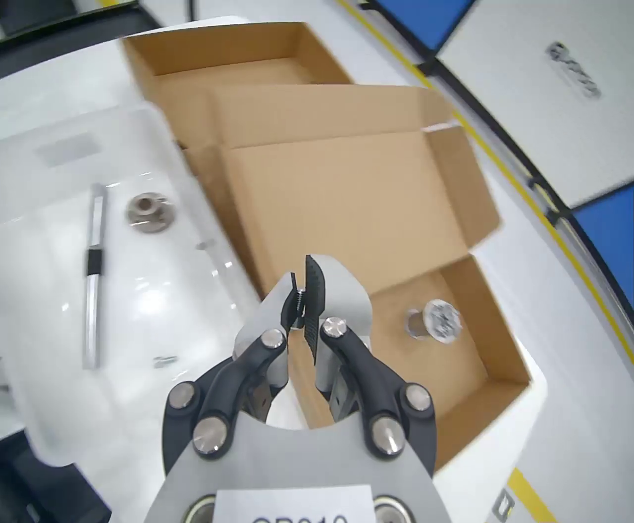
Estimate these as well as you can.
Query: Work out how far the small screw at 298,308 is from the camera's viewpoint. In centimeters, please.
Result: ~11.2 cm.
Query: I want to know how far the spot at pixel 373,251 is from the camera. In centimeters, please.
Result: ~29.5 cm.
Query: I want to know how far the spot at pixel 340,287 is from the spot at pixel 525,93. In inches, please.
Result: ~82.4 in.
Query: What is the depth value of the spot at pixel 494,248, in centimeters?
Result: ~128.0 cm.
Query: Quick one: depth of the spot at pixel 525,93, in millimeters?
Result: ~1346 mm.
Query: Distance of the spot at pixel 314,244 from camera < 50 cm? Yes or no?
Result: Yes.
